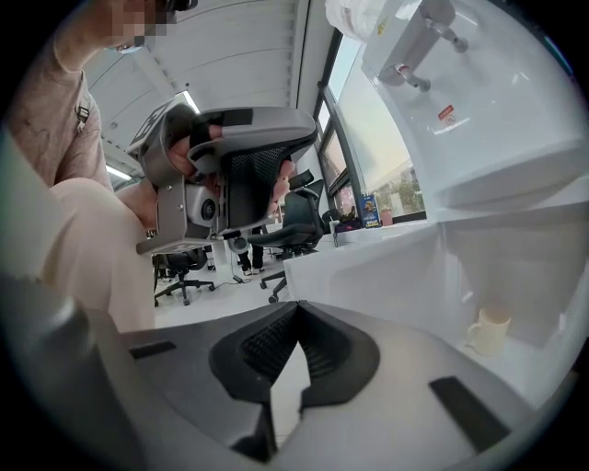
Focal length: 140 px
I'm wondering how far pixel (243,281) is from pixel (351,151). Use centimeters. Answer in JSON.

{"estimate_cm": 195.3}

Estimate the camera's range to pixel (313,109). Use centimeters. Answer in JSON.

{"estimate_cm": 192.8}

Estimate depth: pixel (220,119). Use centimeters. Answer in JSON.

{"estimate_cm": 8.3}

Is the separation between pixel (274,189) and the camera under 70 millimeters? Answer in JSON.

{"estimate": false}

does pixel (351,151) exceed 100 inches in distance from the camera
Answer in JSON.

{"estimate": false}

